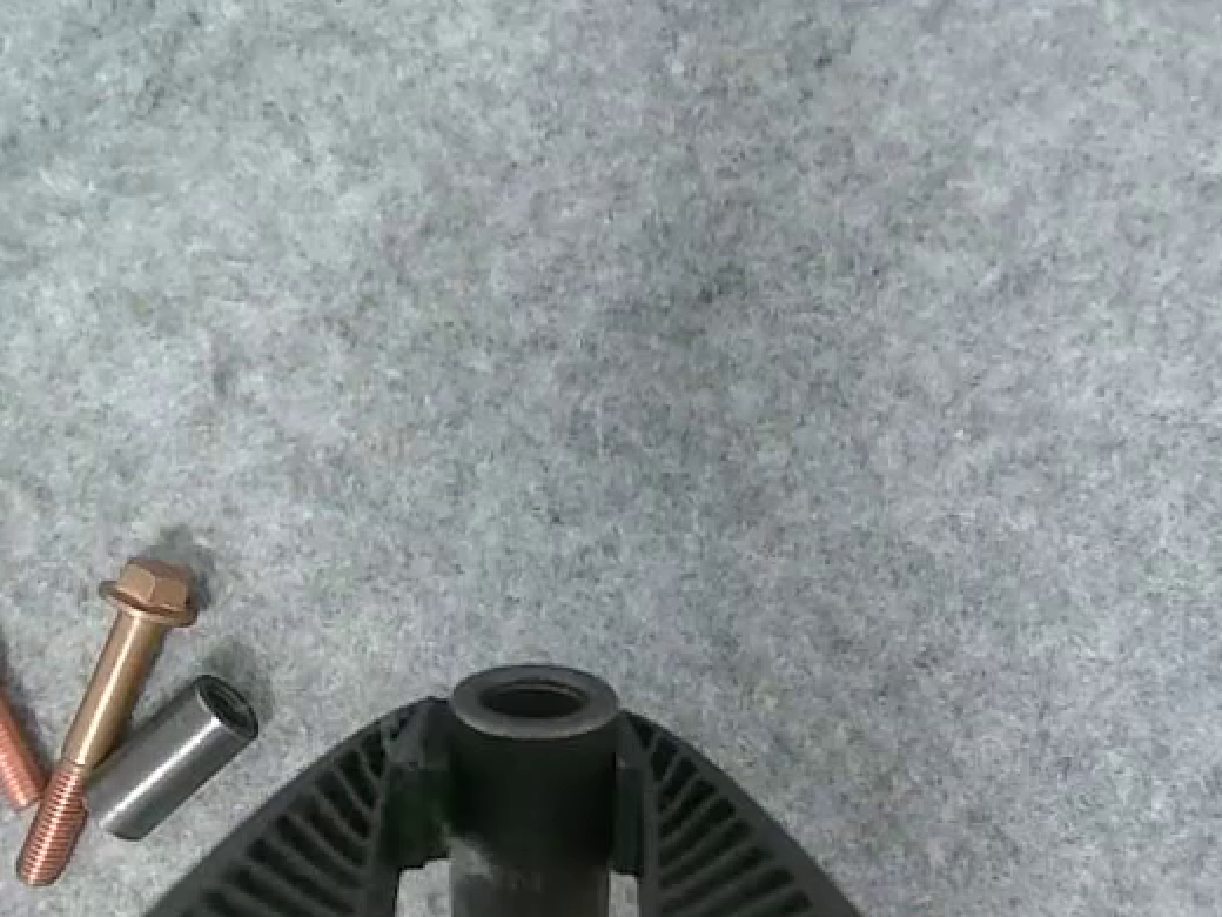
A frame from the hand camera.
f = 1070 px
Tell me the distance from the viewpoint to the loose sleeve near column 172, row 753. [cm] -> 21.7 cm
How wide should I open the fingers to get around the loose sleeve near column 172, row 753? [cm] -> 1.7 cm
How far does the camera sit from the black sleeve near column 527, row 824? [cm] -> 12.1 cm
